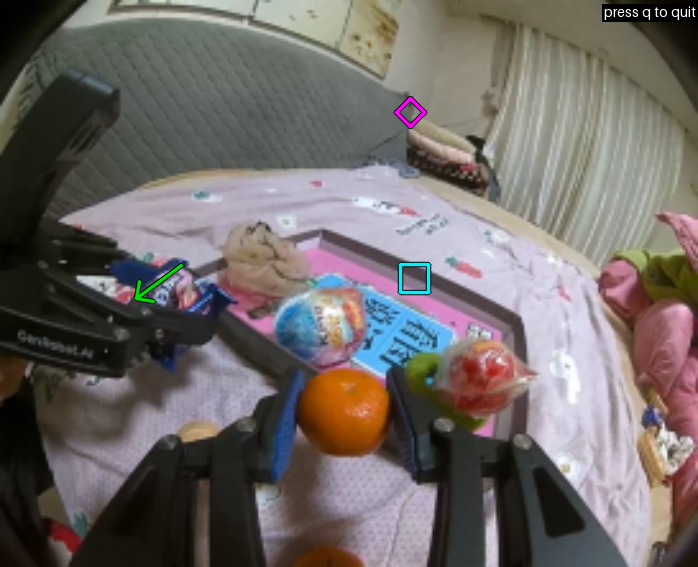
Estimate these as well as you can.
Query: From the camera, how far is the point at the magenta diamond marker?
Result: Looks like 1520 millimeters.
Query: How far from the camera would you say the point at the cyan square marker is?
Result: It's roughly 340 millimeters from the lens.
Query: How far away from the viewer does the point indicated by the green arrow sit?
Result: Its depth is about 127 millimeters.
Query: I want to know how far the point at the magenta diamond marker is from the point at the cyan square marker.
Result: About 1833 millimeters, straight-line.
